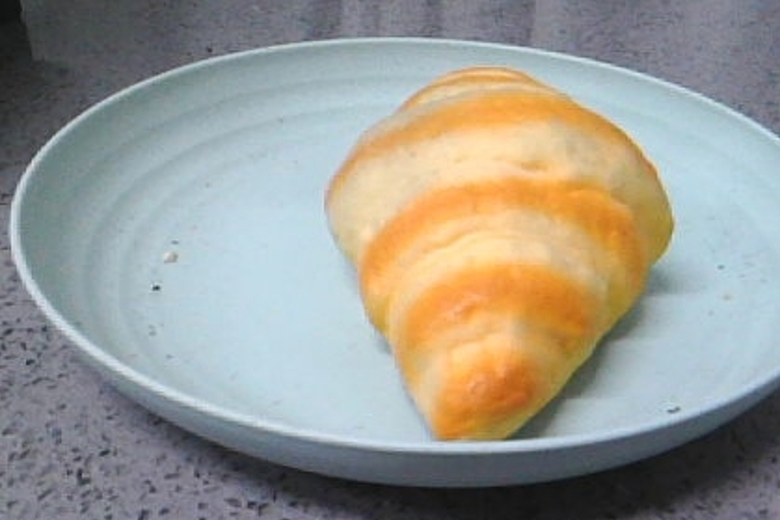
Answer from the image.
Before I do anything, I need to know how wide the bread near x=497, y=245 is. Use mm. To fit around the bread near x=497, y=245, the fingers should spread 74 mm.
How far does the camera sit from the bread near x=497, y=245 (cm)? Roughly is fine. From the viewpoint of this photo, the bread near x=497, y=245 is 19 cm away.
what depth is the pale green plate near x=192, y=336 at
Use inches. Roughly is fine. In this image, the depth of the pale green plate near x=192, y=336 is roughly 8 in.
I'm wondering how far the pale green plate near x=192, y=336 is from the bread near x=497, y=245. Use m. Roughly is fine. The estimated distance from the pale green plate near x=192, y=336 to the bread near x=497, y=245 is 0.08 m.
